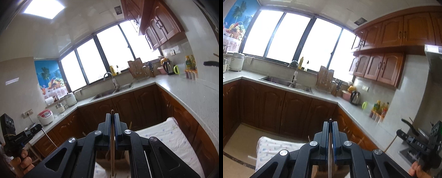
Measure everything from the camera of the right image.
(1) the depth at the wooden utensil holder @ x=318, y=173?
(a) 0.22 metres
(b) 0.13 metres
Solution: a
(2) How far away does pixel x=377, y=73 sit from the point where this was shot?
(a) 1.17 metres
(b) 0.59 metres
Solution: a
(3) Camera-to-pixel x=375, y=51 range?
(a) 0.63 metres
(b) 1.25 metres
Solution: b
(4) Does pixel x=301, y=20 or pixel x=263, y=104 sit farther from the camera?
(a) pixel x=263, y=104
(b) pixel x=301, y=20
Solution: b
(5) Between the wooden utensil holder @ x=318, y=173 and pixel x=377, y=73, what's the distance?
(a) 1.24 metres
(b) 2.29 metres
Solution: a
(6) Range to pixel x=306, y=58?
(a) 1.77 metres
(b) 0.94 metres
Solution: a
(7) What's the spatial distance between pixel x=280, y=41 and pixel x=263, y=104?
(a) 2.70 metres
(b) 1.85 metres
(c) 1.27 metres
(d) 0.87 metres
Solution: c
